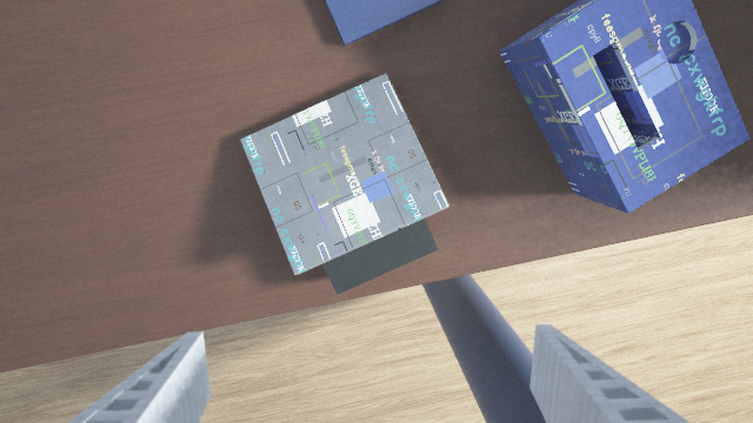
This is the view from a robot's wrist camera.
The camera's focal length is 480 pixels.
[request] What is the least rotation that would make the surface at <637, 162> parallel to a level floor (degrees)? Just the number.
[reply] 0
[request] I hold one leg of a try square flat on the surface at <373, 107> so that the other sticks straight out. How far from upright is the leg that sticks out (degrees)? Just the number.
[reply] 23
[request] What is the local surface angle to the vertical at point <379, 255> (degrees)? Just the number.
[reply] 90
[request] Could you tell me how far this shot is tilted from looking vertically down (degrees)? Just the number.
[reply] 13
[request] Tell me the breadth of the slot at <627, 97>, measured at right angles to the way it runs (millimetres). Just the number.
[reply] 17
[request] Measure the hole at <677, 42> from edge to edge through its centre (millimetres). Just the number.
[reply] 26
